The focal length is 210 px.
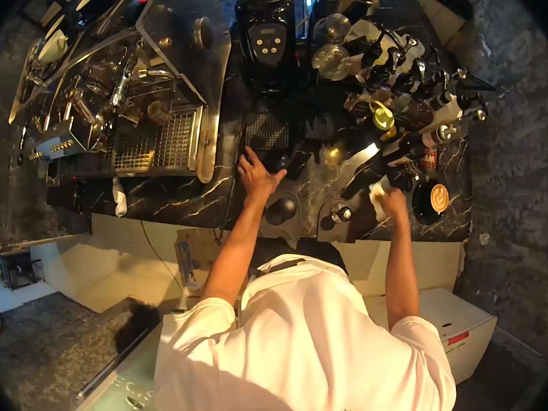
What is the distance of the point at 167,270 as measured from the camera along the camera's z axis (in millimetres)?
1600

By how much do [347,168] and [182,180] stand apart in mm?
537

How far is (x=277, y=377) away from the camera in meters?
0.170

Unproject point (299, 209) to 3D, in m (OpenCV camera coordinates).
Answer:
(0.079, 0.013, 0.640)

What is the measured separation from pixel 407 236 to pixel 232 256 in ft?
1.348

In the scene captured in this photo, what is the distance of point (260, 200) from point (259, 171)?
3.57 inches

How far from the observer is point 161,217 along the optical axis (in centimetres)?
67.0

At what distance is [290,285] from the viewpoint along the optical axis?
427mm

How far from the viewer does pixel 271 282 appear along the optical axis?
466mm

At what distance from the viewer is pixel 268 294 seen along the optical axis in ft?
1.368

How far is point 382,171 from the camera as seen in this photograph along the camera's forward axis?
63.7 centimetres

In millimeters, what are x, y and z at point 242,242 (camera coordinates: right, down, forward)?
(-70, 82, 458)

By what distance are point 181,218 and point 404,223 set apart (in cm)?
66.4

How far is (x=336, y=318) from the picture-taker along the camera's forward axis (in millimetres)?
277

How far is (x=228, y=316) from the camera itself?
0.340 m

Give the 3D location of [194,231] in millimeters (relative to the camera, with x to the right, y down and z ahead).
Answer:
(-613, 204, 1553)

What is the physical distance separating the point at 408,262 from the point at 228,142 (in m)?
0.622

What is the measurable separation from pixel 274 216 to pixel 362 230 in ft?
0.971
